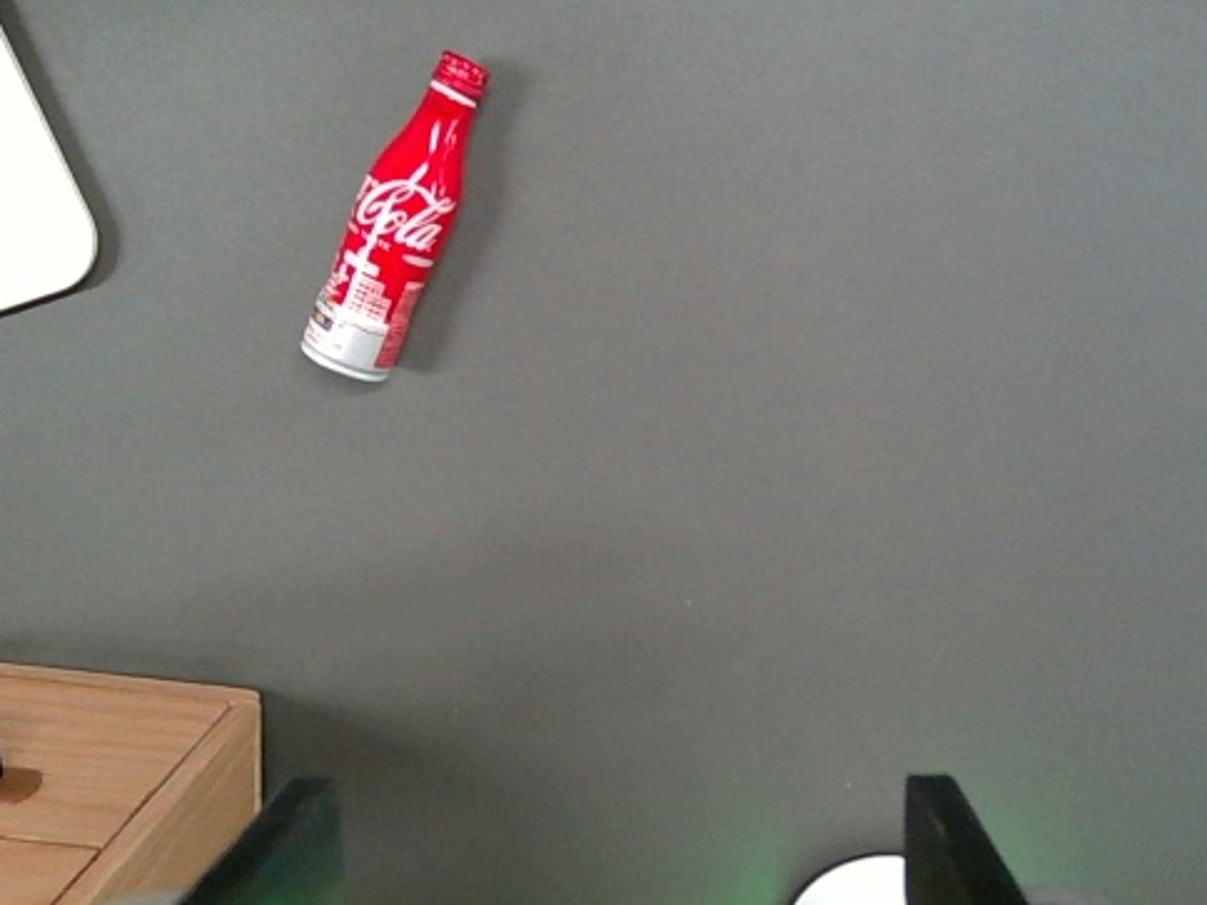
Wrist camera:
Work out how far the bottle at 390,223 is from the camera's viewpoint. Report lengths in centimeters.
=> 52.4 cm
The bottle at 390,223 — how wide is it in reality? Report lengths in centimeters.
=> 5.3 cm
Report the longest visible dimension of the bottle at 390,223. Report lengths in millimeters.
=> 187 mm
